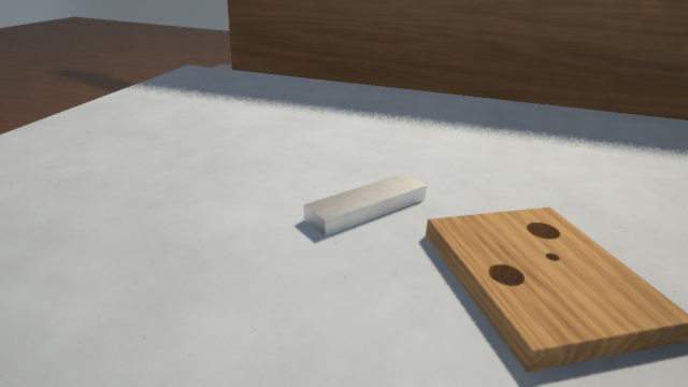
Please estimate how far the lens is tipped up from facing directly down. 62 degrees
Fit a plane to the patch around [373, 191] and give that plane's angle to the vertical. 90 degrees
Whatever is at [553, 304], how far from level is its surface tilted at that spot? 0 degrees
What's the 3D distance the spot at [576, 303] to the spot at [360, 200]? 13.6 centimetres
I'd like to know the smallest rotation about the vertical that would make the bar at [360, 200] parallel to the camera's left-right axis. 38 degrees
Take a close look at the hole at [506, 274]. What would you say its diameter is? 1.8 centimetres
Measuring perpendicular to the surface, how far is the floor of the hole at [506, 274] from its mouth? 0.8 centimetres
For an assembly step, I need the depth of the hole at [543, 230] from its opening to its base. 0.8 centimetres
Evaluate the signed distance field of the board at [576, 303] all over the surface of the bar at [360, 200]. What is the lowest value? 3.3 centimetres
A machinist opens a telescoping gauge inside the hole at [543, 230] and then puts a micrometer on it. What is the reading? 1.9 centimetres
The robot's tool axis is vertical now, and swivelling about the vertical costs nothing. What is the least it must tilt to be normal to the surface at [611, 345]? 90 degrees
